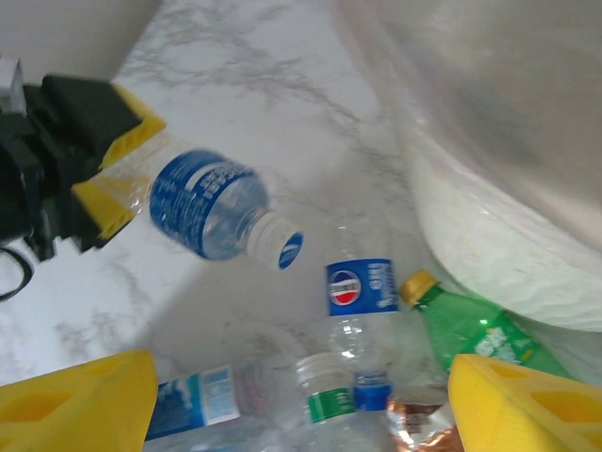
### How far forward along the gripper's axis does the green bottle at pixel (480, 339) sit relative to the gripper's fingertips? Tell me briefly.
12.6 cm along the approach axis.

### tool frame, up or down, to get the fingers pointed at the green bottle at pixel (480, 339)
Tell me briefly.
It's down.

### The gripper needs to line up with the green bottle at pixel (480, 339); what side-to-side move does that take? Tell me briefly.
My estimate is 11.9 cm right.

